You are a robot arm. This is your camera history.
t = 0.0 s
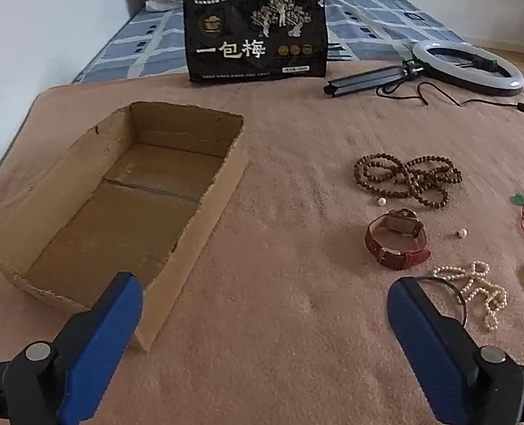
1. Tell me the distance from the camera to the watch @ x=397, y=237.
32 cm
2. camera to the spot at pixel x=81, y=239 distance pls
34 cm
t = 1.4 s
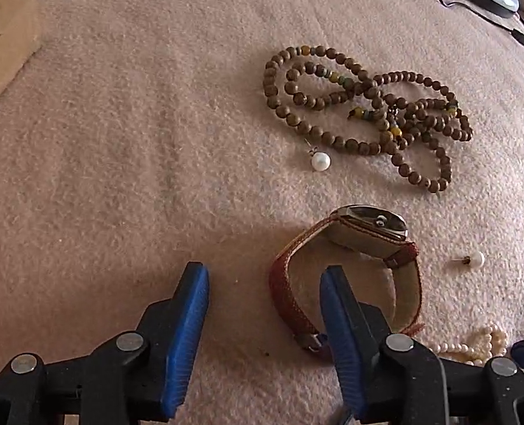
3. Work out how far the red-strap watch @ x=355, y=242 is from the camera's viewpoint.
14 cm
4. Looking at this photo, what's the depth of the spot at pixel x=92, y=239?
12 cm
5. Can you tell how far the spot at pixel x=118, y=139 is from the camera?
14 cm
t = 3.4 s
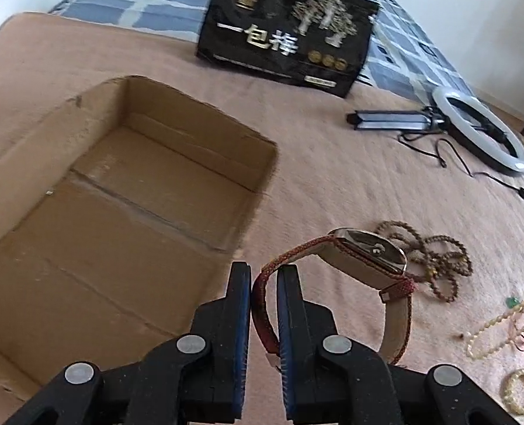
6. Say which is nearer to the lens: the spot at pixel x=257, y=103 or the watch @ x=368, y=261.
The watch @ x=368, y=261
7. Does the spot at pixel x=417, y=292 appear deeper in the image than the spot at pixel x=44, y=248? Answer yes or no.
Yes
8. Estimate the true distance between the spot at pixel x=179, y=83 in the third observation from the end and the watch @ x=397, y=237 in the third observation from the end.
44 cm
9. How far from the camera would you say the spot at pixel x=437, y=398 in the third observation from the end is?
7 cm
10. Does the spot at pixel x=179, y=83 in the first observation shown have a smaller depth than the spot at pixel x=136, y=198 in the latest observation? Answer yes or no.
No
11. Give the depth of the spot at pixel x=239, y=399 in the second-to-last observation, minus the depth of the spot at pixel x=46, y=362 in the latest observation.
-8 cm
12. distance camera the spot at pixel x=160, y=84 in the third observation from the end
58 cm
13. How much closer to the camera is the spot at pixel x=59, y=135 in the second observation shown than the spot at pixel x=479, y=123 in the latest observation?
55 cm
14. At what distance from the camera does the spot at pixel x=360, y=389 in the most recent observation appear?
7 cm
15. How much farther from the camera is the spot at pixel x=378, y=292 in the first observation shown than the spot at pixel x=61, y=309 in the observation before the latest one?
18 cm
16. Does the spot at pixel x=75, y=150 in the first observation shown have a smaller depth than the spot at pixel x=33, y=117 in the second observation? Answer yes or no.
No
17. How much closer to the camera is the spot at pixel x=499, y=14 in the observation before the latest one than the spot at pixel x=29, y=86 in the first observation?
17 cm
